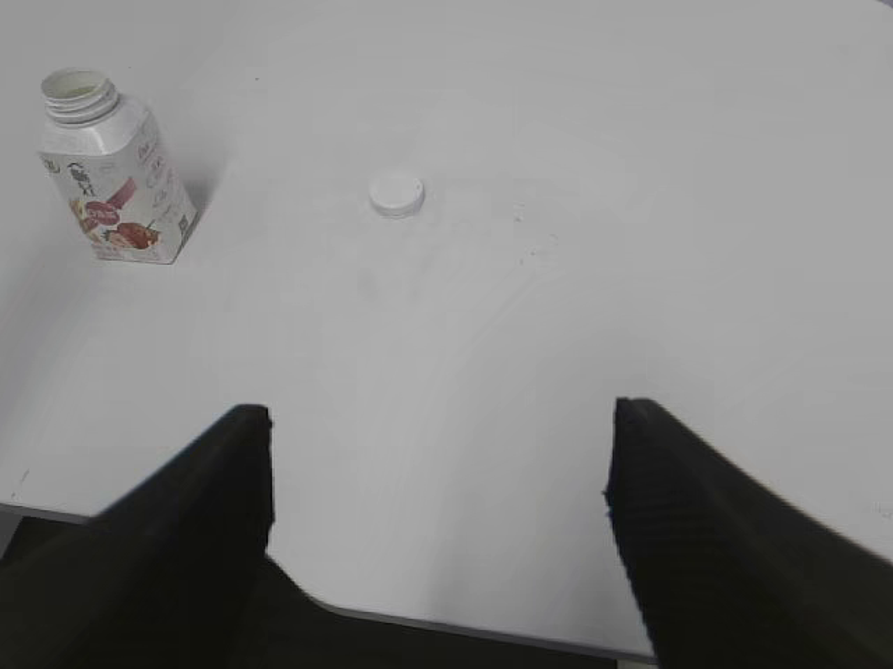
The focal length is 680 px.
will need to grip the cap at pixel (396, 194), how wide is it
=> 40mm
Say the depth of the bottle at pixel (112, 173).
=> 403mm
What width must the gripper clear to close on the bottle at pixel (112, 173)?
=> 68mm
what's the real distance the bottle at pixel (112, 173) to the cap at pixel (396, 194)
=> 181mm
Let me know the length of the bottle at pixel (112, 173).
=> 130mm
